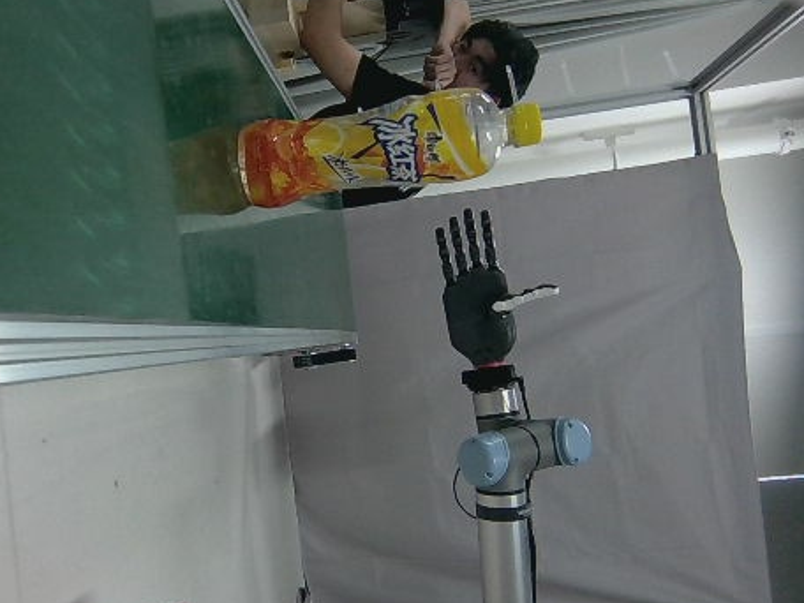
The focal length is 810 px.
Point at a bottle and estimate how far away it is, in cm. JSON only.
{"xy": [448, 134], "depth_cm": 58.3}
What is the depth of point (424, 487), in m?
1.71
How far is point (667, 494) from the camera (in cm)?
162.7
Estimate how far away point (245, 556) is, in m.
1.28
